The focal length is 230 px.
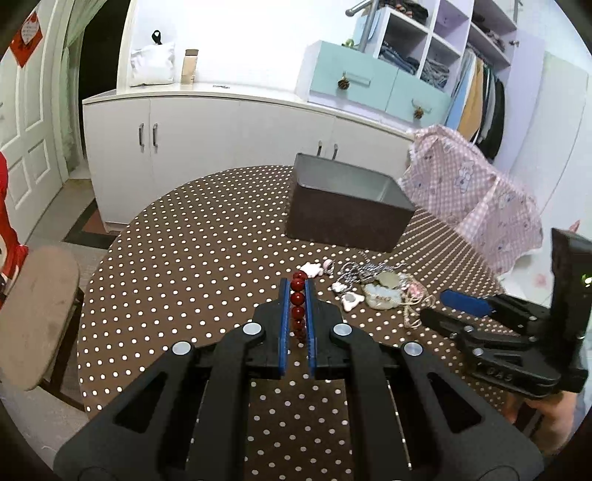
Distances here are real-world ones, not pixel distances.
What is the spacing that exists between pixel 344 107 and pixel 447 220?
0.630 m

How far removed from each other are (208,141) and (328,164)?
0.683 metres

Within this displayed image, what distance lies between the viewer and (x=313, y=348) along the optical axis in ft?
0.241

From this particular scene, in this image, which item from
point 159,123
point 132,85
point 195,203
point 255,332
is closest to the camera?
point 255,332

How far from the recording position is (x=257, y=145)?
84.0 cm

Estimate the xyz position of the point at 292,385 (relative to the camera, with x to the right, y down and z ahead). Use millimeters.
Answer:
(-4, 107, 131)

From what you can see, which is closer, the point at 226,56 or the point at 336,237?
the point at 336,237

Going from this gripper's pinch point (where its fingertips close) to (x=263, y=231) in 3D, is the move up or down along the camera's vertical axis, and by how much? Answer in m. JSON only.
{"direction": "up", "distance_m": 0.032}

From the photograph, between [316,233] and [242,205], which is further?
[242,205]

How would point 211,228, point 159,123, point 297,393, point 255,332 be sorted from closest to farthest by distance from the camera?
point 255,332, point 297,393, point 211,228, point 159,123

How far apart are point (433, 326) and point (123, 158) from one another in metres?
1.122

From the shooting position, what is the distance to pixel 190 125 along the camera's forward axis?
0.740 m

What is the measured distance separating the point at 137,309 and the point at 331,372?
0.157m

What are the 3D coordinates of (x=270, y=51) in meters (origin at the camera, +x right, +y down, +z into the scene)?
(-0.144, -0.932, 0.937)

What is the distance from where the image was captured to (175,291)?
0.166 metres

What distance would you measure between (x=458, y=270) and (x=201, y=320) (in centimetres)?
33.4

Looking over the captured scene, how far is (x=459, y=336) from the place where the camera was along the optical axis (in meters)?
0.120

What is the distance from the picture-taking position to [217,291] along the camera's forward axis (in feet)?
0.584

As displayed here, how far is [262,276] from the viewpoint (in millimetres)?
202

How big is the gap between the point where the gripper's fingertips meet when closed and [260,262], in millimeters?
91

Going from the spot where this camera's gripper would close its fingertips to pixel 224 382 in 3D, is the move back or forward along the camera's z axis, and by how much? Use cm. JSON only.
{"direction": "back", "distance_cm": 8.1}

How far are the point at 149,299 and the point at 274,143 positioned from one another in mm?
793

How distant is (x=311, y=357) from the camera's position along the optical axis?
70 millimetres

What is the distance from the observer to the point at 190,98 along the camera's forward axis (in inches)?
26.65

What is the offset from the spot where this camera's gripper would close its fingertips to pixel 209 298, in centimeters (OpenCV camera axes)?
(-7.1, 2.1, 4.0)

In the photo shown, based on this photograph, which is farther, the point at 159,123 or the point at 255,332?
the point at 159,123

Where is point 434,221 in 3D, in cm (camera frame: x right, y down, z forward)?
(25.7, -1.4, 37.9)
